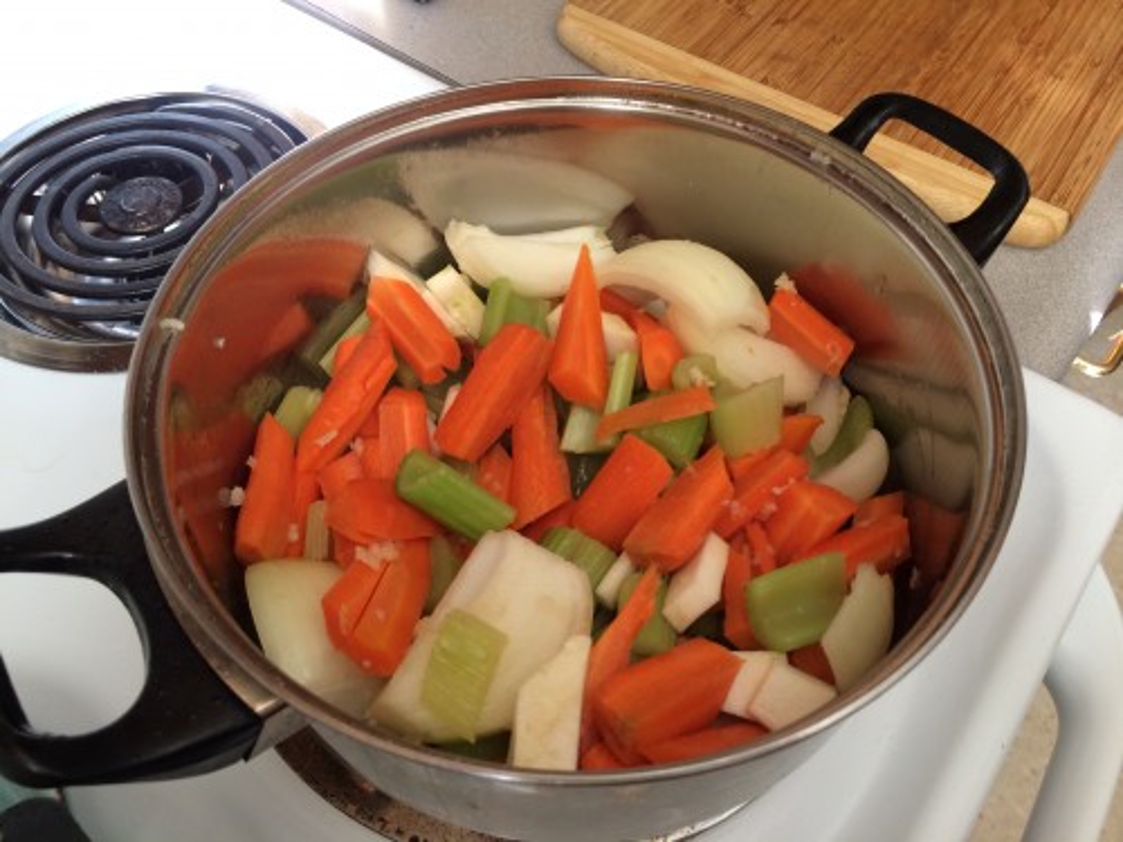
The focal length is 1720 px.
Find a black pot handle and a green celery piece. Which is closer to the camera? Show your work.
Black pot handle: at (962, 142), depth ≈ 57.2 cm
Green celery piece: at (461, 670), depth ≈ 51.8 cm
Compare the depths: 51.8 < 57.2
Closer: green celery piece
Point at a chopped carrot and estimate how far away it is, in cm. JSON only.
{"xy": [616, 647], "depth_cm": 53.9}
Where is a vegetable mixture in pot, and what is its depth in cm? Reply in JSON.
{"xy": [576, 504], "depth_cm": 58.5}
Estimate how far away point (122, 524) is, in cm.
49.9
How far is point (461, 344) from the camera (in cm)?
62.3
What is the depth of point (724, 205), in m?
0.608
